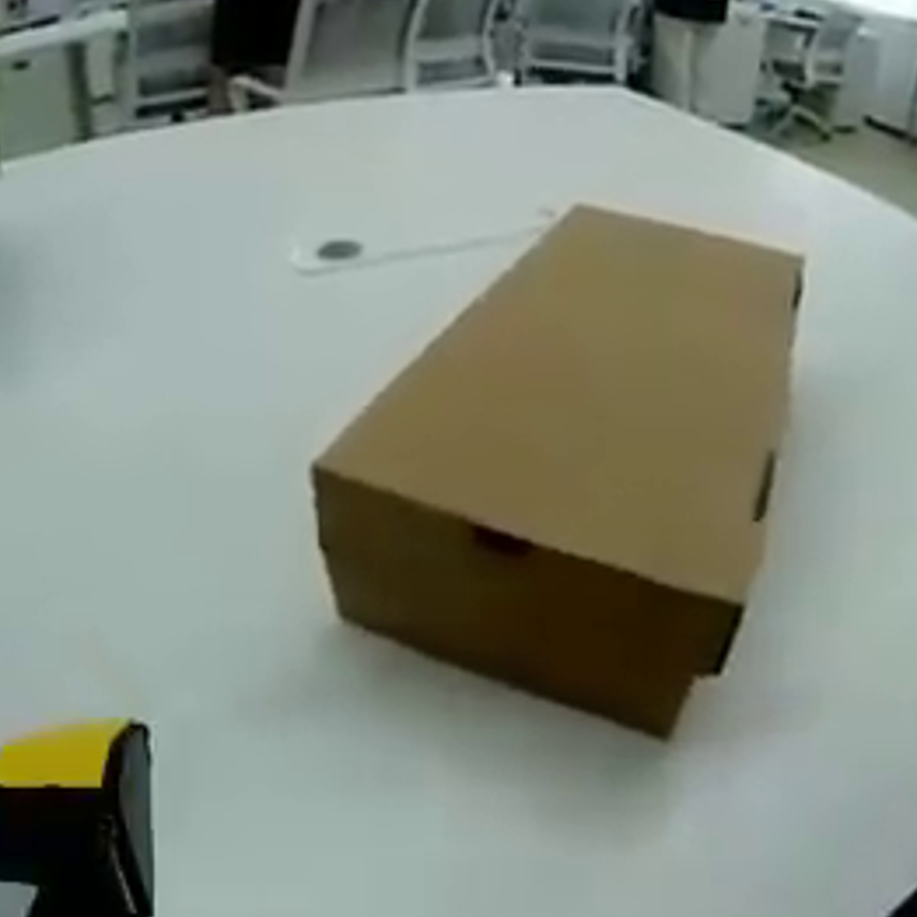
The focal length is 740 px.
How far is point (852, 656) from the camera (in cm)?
30.7
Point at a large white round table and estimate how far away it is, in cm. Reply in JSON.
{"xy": [117, 411], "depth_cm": 40.0}
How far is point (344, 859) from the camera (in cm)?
21.5
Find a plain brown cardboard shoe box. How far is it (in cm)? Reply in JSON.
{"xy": [582, 456], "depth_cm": 26.7}
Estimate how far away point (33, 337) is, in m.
0.458
